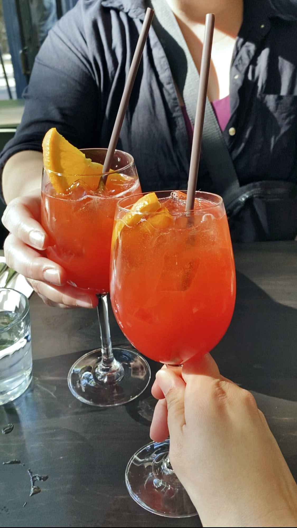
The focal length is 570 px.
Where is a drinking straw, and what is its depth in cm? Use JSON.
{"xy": [199, 111], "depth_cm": 35.4}
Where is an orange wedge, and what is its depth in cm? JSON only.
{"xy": [67, 163], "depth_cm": 43.3}
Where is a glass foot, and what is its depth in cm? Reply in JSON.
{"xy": [111, 382], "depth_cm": 51.0}
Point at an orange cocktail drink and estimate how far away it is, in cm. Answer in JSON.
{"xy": [90, 257], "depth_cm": 44.4}
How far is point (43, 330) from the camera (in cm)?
52.3
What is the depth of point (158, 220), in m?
0.363
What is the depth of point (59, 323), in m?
0.534
